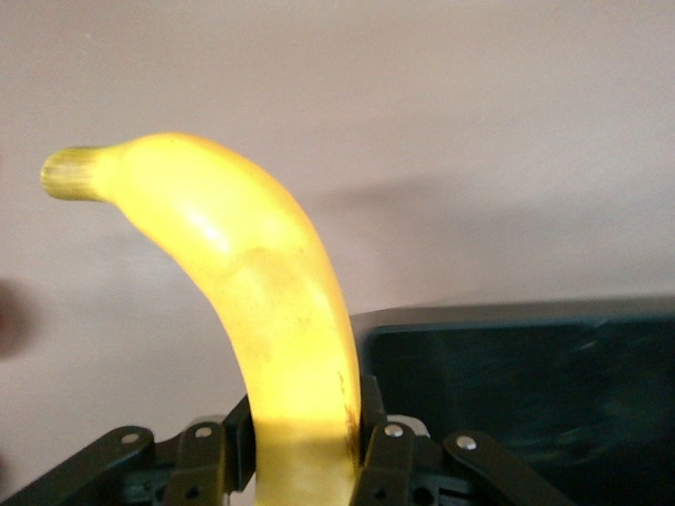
the banana @ (265, 296) further than 0.05 metres from cam
Yes or no?
=> yes
Give me the direct distance from the tray @ (527, 369) to the banana @ (265, 296). Answer in m. Round it.
=> approx. 0.26 metres
Identify the one closer to the camera: point (214, 291) or point (641, 193).
=> point (214, 291)
how about the tray @ (527, 369), is it farther than 0.69 metres from the camera
Yes or no?
=> no
How much distance separates the camera from point (622, 197) (m)? Round it.
=> approx. 0.30 metres
